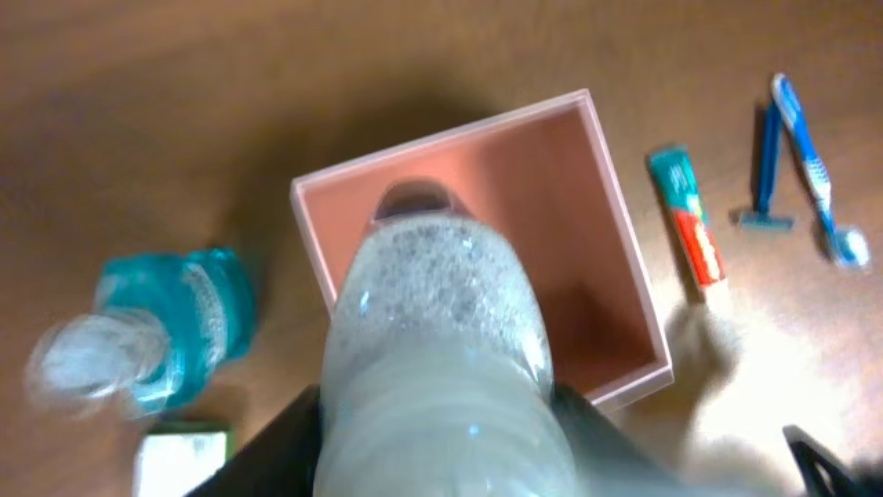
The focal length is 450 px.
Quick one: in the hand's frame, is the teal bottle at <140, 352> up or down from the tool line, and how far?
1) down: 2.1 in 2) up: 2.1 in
1
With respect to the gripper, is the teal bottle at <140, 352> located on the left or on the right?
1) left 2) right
1
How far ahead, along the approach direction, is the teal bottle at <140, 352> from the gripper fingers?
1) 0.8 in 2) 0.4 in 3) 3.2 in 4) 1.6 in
3
